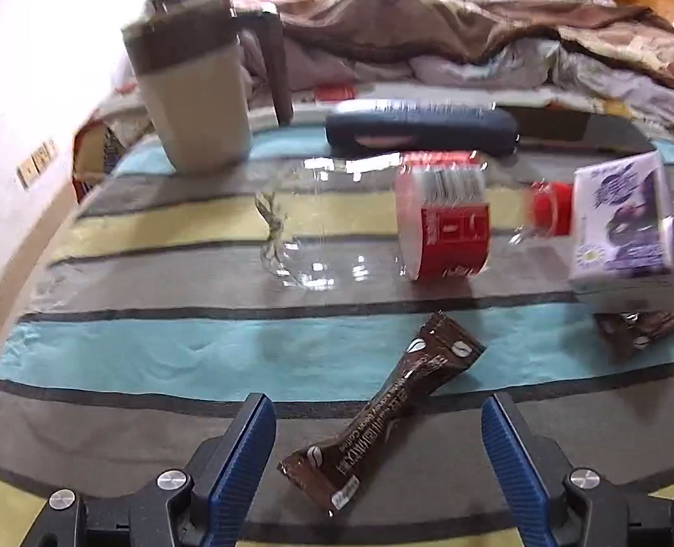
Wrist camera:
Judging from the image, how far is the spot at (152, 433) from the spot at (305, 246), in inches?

The Euclidean distance from the spot at (152, 433) to the spot at (305, 246) measures 5.0 in.

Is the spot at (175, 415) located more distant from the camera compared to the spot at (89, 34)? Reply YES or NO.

NO

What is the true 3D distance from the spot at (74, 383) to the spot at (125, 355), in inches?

The estimated distance from the spot at (125, 355) to the spot at (74, 383) is 1.3 in.

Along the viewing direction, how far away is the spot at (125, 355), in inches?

The range from the camera to the spot at (125, 355) is 7.1 in.

